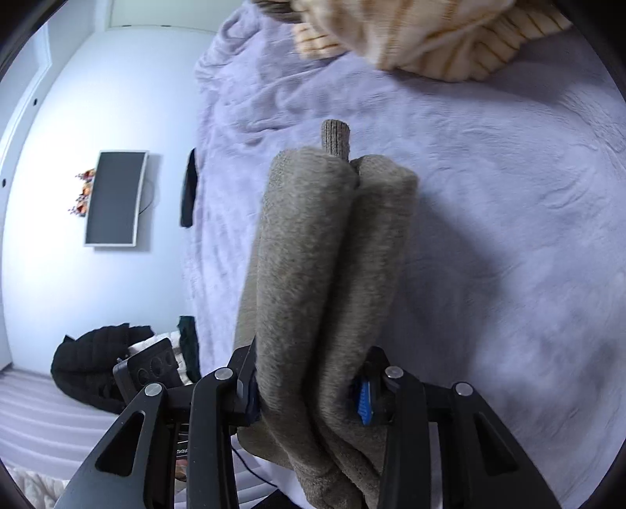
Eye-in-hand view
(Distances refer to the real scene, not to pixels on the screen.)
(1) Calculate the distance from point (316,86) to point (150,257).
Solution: 1.585 m
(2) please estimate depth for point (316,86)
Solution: 0.209 m
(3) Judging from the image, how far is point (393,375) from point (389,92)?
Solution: 0.187 m
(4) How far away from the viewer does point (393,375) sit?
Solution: 0.077 m
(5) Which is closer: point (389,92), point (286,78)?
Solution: point (389,92)
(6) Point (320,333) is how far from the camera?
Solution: 0.080 m
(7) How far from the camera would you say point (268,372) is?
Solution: 0.076 m
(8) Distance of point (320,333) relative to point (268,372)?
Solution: 0.022 m
